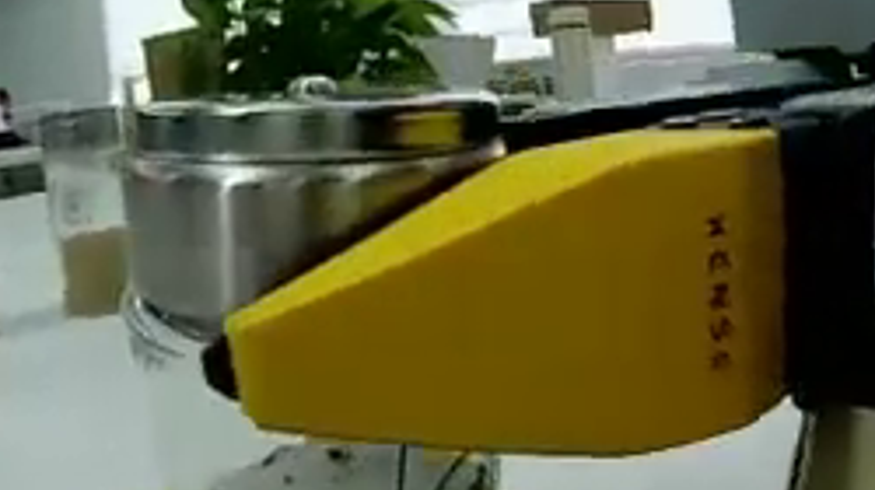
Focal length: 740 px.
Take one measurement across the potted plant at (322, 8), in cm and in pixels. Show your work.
Physical size ≈ 38.6 cm
Endpoints: (187, 8), (449, 8)
Size in pixels = 449 - 187 = 262 px
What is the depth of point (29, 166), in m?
2.953
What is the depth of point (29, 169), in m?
2.975
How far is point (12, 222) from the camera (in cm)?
88.3
